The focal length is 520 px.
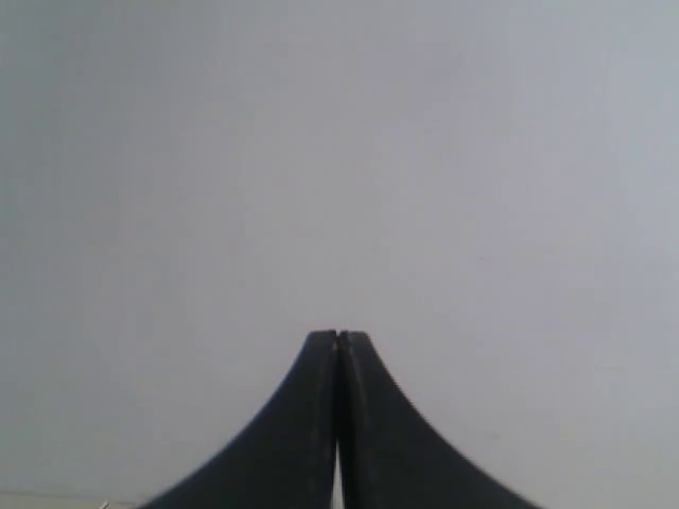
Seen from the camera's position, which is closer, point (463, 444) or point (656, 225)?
point (656, 225)

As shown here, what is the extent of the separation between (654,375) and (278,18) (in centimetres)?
63.0

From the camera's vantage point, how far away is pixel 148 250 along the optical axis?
67.3 cm

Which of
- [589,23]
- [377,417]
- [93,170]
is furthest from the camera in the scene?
[93,170]

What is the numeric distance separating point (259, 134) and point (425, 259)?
0.847 ft

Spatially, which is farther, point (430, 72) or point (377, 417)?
point (430, 72)

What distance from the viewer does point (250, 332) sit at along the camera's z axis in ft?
2.216

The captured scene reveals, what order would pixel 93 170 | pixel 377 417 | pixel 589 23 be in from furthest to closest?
pixel 93 170, pixel 589 23, pixel 377 417

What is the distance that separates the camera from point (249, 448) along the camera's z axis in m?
0.071

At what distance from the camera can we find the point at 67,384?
70.2 cm

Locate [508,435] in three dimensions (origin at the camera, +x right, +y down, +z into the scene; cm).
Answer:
(21.7, 26.0, 66.9)

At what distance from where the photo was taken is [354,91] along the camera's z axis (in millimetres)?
631

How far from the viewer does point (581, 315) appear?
645mm

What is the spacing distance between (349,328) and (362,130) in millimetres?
248

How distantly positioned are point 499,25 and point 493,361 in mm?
404

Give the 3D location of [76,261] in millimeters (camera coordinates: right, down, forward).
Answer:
(-337, 40, 682)

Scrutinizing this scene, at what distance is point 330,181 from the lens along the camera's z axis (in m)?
0.649

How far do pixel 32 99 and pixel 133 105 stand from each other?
0.129 metres

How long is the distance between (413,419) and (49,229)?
0.714 m

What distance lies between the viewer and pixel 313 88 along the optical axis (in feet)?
2.081

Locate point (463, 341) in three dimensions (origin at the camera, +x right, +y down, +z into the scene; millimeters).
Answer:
(158, 140, 658)

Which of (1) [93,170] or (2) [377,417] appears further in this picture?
(1) [93,170]

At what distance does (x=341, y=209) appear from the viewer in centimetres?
65.2
